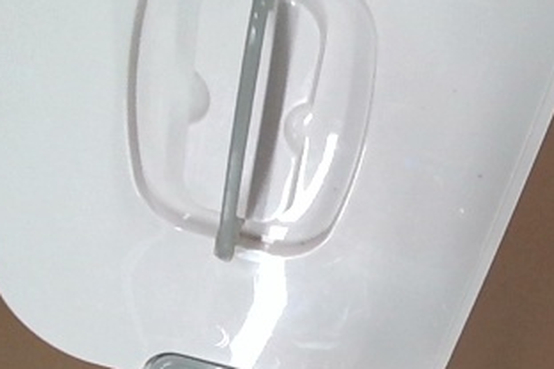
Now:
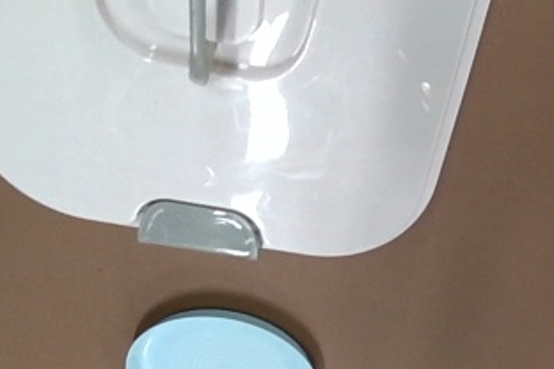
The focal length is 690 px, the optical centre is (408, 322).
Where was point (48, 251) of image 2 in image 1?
[53, 364]
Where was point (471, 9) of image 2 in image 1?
[496, 213]
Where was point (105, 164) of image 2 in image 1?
[120, 316]
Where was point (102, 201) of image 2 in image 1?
[112, 349]
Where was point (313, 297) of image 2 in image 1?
out of view
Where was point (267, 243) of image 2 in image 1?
out of view
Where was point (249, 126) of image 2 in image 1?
[267, 296]
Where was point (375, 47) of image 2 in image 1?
[399, 237]
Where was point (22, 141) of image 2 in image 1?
[42, 287]
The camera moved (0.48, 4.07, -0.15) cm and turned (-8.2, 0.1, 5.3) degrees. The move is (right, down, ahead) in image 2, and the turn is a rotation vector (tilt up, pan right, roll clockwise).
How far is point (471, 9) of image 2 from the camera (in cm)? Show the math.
Same point in image 1: (496, 213)
Lens distortion: small
With the camera's turn undone = (496, 213) rotated by (8.2, -0.1, -5.3) degrees = (482, 101)
Parallax in y = 101 − 9 = 92 px
Pixels from centre = 101 − 322 = -221 px
Depth = (focal length × move down − pixels from centre × move ahead) ÷ parallax = (690 × 4.07 − (-221) × (-0.15)) ÷ 92 = (2808.3 − 33.15) ÷ 92 = 2775.15 ÷ 92 = 30.2 cm
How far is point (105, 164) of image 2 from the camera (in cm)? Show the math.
Same point in image 1: (120, 316)
Lens distortion: small
With the camera's turn undone = (120, 316) rotated by (8.2, -0.1, -5.3) degrees = (112, 244)
Parallax in y = 244 − 164 = 80 px
Pixels from centre = 244 − 322 = -78 px
Depth = (focal length × move down − pixels from centre × move ahead) ÷ parallax = (690 × 4.07 − (-78) × (-0.15)) ÷ 80 = (2808.3 − 11.7) ÷ 80 = 2796.6 ÷ 80 = 35.0 cm
